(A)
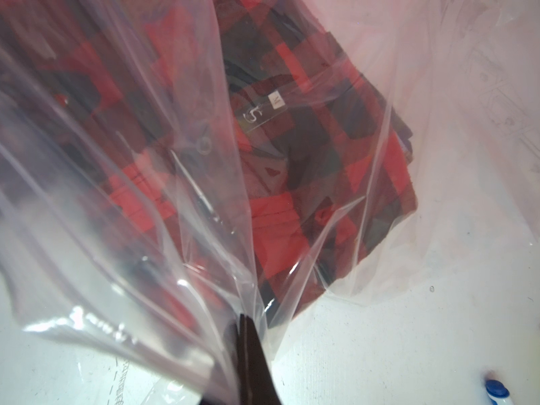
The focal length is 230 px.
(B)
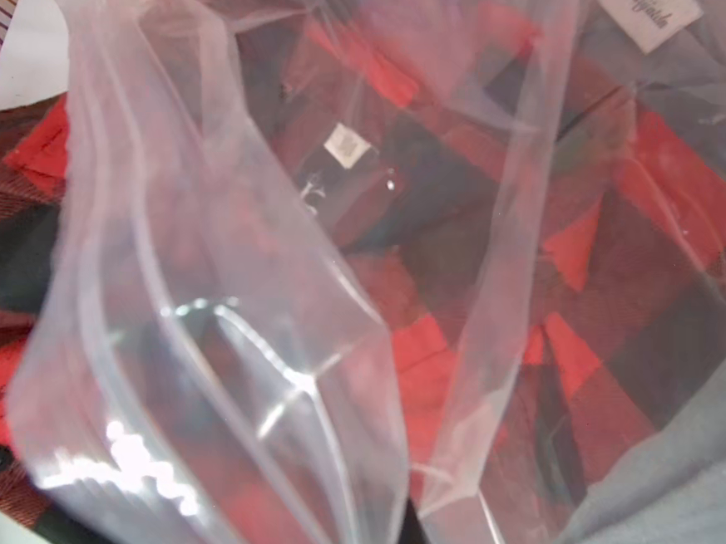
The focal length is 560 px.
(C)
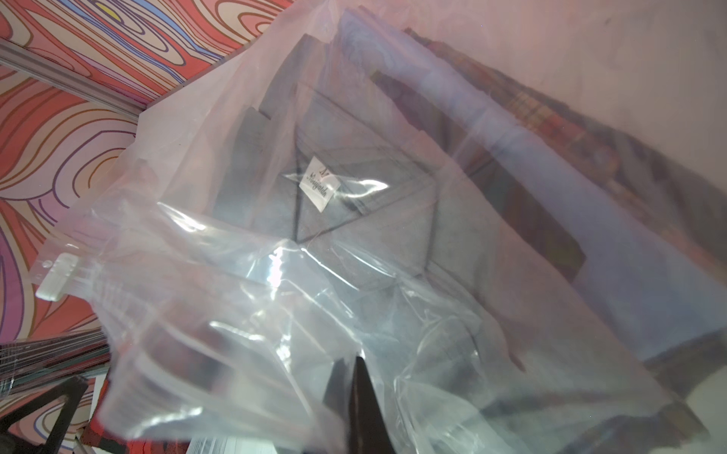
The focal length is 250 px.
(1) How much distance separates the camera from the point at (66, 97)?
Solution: Close to 58.4 centimeters.
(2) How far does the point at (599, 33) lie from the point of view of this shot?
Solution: 17.8 centimeters, roughly.
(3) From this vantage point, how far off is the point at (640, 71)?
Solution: Looks like 16.4 centimeters.
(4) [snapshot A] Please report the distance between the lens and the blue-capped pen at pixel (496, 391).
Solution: Roughly 26.0 centimeters.
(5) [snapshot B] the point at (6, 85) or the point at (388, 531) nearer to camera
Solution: The point at (388, 531) is in front.
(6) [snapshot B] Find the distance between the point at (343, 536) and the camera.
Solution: It's roughly 8.7 centimeters from the lens.
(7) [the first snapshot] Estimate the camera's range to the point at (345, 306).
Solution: The camera is 25.4 centimeters from the point at (345, 306).
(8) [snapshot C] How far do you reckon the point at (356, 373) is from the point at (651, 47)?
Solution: I get 25.7 centimeters.
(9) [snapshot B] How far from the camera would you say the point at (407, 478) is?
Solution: Roughly 10.4 centimeters.
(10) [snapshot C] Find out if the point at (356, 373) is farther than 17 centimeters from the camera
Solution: Nope
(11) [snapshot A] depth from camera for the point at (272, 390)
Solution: Somewhere near 6.1 centimeters.
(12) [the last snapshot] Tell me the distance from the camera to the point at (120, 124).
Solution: About 66.5 centimeters.
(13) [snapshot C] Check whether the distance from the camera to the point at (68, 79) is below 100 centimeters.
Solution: Yep
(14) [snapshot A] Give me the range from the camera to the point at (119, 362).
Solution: Its depth is about 20.7 centimeters.
